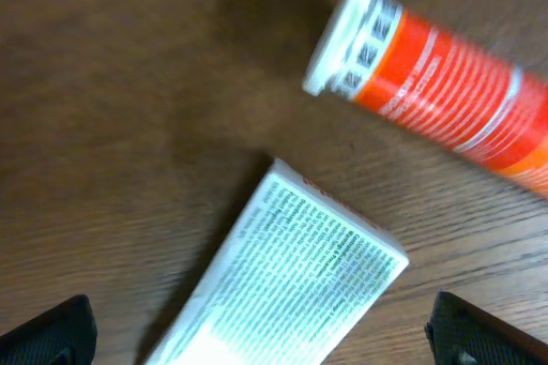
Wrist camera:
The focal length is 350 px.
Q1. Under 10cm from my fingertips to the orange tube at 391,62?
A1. yes

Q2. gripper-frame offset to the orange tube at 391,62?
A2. 3.3cm to the right, 6.2cm up, 2.5cm forward

